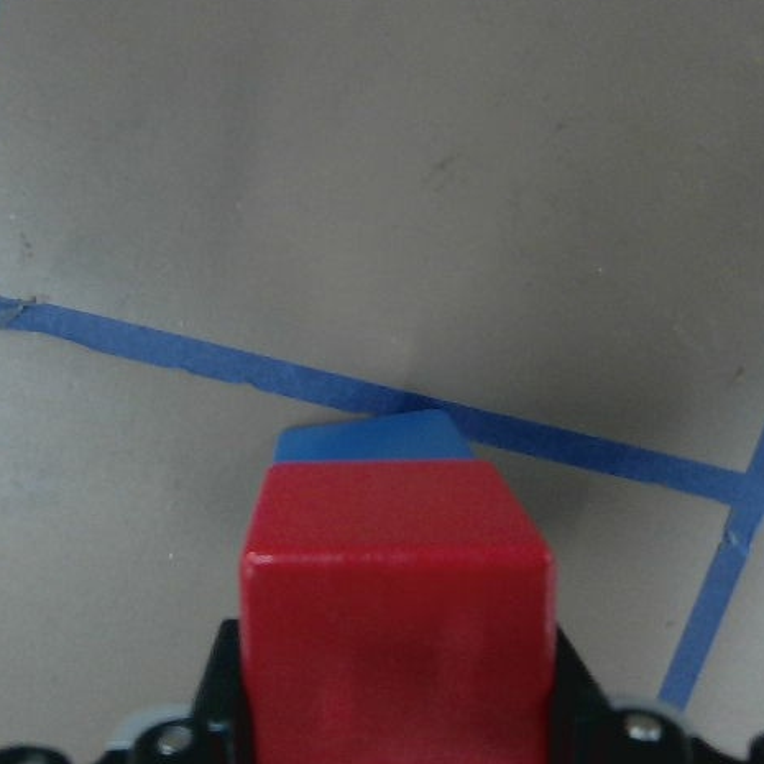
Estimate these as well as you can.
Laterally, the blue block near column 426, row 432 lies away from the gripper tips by 0.5 inches right.
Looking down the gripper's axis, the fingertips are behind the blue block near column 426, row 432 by 1.6 inches.
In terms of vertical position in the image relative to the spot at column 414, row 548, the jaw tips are further down.
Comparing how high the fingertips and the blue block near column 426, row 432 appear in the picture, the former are lower.
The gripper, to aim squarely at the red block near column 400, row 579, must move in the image up.
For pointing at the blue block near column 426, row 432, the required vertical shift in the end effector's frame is up.
